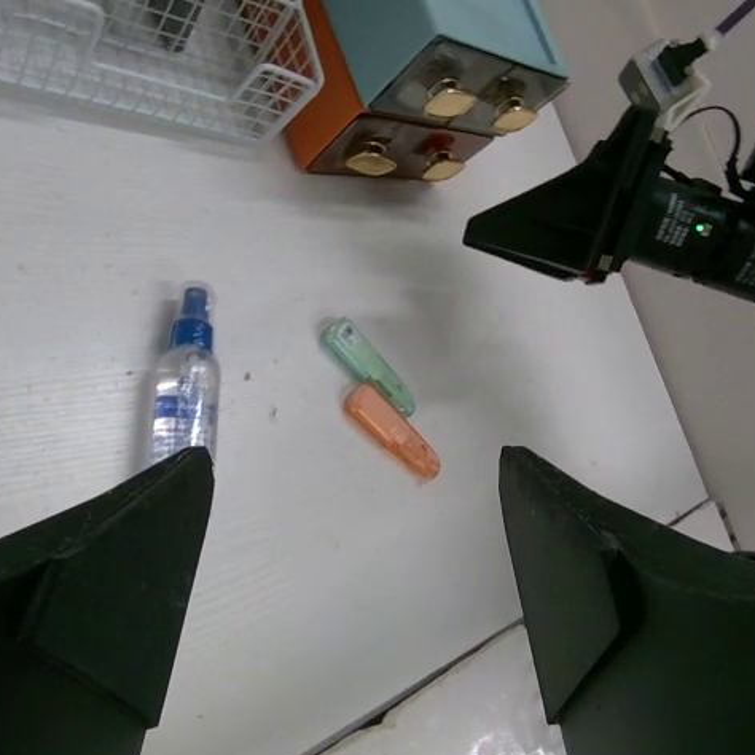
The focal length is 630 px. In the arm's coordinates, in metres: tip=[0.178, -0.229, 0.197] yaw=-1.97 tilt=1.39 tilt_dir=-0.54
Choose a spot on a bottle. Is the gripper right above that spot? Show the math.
Bottle: pixel (185, 413)
Where the gripper would land: (101, 572)
Offset right in the picture ≈ 0.020 m
Offset up in the picture ≈ 0.077 m
Picture right, in the arm's axes = (cos(yaw), sin(yaw)) = (cos(-1.97), sin(-1.97)) = (-0.389, -0.921)
Picture up, in the arm's axes = (-sin(yaw), cos(yaw)) = (0.921, -0.389)
Move = offset right × picture right + offset up × picture up = 0.020 × (-0.389, -0.921) + 0.077 × (0.921, -0.389) = (0.063, -0.048) m
Goal = tip + move = (0.178, -0.229) + (0.063, -0.048) = (0.241, -0.277) m
Distance to move = √(0.063² + (-0.048)²) = 0.079 m
Lined up (within 0.02 m)? 0.079 ≥ 0.02, so no
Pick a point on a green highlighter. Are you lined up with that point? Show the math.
Green highlighter: pixel (344, 341)
Where the gripper would land: (101, 572)
Offset right in the picture ≈ 0.126 m
Offset up in the picture ≈ 0.163 m
Picture right, in the arm's axes = (cos(yaw), sin(yaw)) = (cos(-1.97), sin(-1.97)) = (-0.389, -0.921)
Picture up, in the arm's axes = (-sin(yaw), cos(yaw)) = (0.921, -0.389)
Move = offset right × picture right + offset up × picture up = 0.126 × (-0.389, -0.921) + 0.163 × (0.921, -0.389) = (0.101, -0.179) m
Goal = tip + move = (0.178, -0.229) + (0.101, -0.179) = (0.279, -0.408) m
Distance to move = √(0.101² + (-0.179)²) = 0.206 m
Lined up (within 0.02 m)? 0.206 ≥ 0.02, so no
